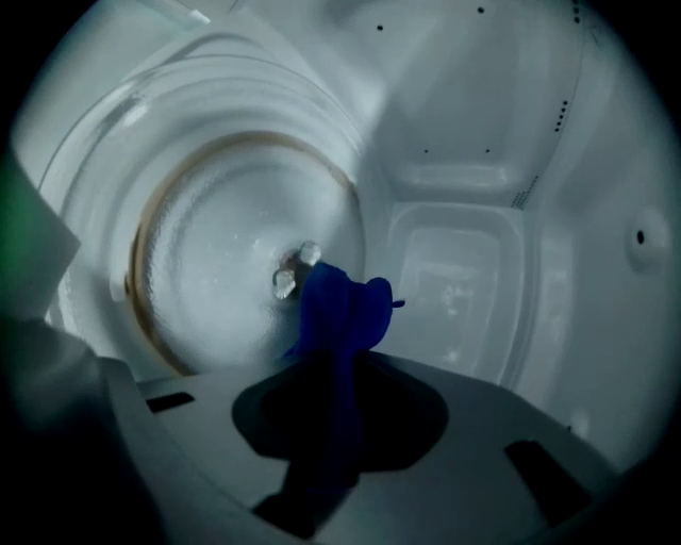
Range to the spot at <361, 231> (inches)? It's about 6.1 inches away.
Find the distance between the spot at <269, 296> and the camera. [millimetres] I'd say 86 millimetres.
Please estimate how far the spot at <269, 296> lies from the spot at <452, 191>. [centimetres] I'd say 22.3 centimetres.
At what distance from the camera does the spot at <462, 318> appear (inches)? About 6.9 inches from the camera.
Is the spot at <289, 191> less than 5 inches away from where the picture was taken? Yes.
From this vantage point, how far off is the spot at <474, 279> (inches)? 6.8 inches, roughly.
